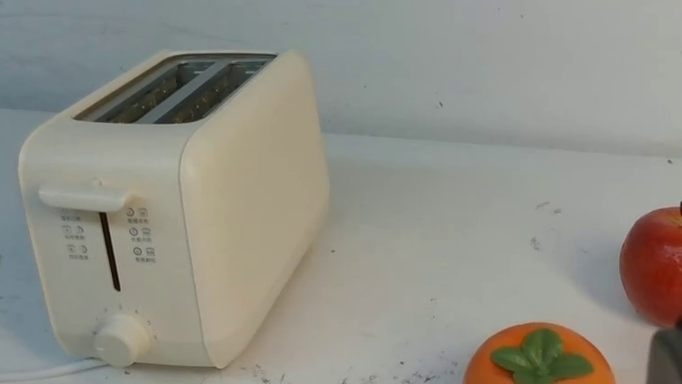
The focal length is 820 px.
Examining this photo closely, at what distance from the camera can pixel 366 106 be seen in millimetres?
902

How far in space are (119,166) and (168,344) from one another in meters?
0.121

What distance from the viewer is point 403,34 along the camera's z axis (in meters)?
0.845

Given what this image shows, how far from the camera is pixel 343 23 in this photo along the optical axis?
2.849ft

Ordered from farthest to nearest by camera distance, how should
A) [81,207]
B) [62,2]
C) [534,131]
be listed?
[62,2], [534,131], [81,207]

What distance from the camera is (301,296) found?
0.639 meters

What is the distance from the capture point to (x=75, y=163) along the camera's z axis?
50.4 cm

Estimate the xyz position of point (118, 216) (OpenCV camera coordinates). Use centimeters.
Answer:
(-13.2, 1.4, 49.9)

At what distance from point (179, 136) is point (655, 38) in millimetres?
466

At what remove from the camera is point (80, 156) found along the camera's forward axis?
1.654 feet

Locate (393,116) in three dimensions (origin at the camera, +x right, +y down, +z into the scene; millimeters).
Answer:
(57, -82, 893)

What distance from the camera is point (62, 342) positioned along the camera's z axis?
0.570 m

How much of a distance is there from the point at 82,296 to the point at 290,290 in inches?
6.63

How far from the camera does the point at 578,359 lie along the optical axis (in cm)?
43.7

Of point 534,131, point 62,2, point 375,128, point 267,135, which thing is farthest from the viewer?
point 62,2

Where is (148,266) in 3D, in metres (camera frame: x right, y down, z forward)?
(-0.117, 0.045, 0.509)

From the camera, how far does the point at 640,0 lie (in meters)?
0.734

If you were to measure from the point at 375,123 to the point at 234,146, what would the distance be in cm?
40.6

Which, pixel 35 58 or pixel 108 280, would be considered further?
pixel 35 58

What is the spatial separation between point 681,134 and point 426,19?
0.889ft

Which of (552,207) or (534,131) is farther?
(534,131)

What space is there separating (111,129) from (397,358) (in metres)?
0.238

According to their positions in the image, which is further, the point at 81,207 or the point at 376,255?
the point at 376,255
